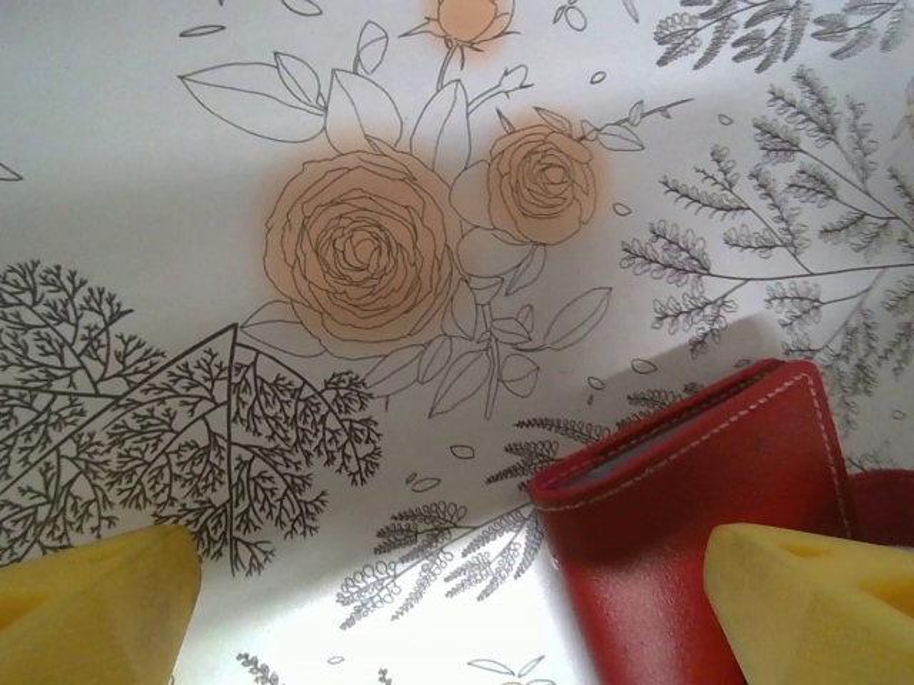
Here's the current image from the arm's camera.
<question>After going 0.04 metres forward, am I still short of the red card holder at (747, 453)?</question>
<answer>no</answer>
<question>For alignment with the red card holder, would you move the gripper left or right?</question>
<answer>right</answer>
